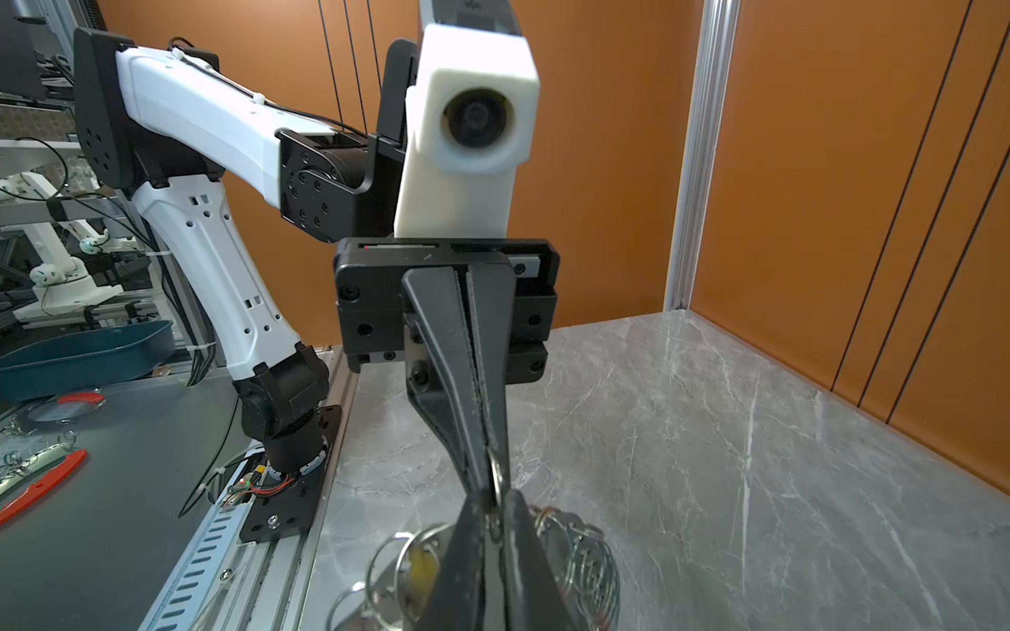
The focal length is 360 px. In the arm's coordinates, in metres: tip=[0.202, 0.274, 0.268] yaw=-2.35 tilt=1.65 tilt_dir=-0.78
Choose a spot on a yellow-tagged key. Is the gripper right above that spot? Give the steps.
Yellow-tagged key: at (421, 568)
Spot straight below the gripper: below the picture
Offset right in the picture ≈ -0.041 m
Offset up in the picture ≈ 0.055 m
Picture right, in the arm's axes = (cos(yaw), sin(yaw)) = (cos(-2.35), sin(-2.35)) = (-0.703, -0.711)
Picture up, in the arm's axes = (-sin(yaw), cos(yaw)) = (0.711, -0.703)
Move = offset right * picture right + offset up * picture up = -0.041 * (-0.703, -0.711) + 0.055 * (0.711, -0.703) = (0.068, -0.010) m
Target = tip + move = (0.202, 0.274) + (0.068, -0.010) = (0.270, 0.264) m
Length of the move = sqrt(0.068^2 + (-0.010)^2) = 0.069 m
Lined up (within 0.02 m)? 0.069 >= 0.02, so no
